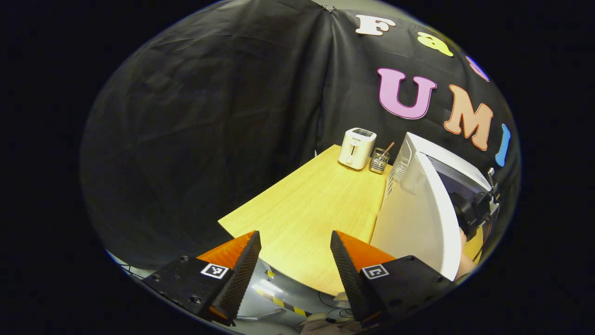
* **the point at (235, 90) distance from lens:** 15.3 in
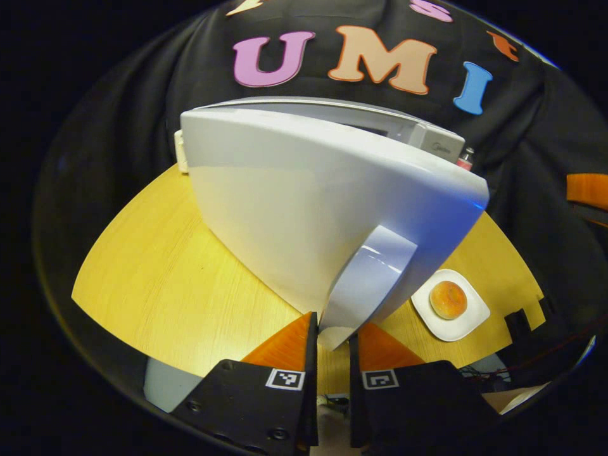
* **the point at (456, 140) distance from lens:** 7.8 in
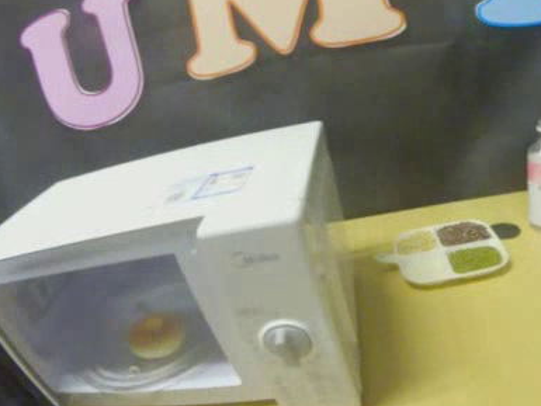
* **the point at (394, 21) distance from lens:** 25.8 in
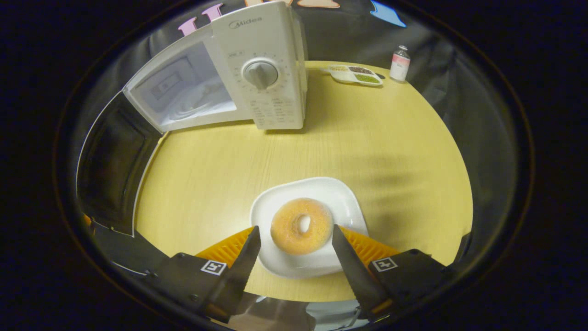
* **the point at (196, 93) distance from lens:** 11.6 in
